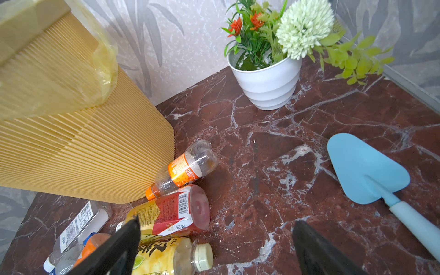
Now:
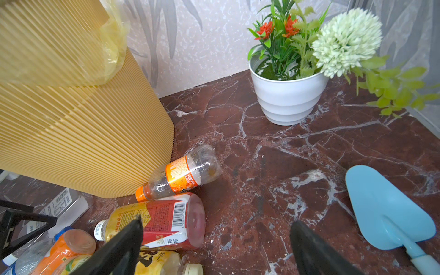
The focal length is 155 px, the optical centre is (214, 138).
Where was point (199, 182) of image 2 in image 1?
[199, 174]
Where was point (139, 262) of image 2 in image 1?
[156, 249]
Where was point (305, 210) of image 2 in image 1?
[295, 183]
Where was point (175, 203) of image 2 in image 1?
[179, 195]
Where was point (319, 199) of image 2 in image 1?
[307, 171]
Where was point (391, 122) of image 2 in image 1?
[369, 89]
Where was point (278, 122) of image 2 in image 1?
[265, 108]
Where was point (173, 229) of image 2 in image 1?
[180, 216]
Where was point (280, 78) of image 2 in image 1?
[258, 67]
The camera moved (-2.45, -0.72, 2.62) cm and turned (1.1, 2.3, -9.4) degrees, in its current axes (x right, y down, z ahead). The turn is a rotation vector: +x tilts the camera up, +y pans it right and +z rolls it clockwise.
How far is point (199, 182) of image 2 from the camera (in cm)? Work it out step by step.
In image 1: (199, 174)
Lens distortion: small
Without the rotation = (199, 174) rotated by (-1.1, -2.3, 9.4) degrees = (187, 174)
Parallax in x = 187 − 199 = -12 px
Pixels from centre = 187 − 214 = -27 px
Depth = (focal length × move right − pixels from centre × move ahead) / parallax = (155 × (-2.45) − (-27) × 2.62) / (-12) = (-379.75 − (-70.74)) / (-12) = -309.01 / (-12) = 25.8 cm
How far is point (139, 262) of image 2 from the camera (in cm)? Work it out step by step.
In image 1: (156, 249)
Lens distortion: small, but non-square pixels can throw off triangulation
Estimated depth ≈ 20.4 cm
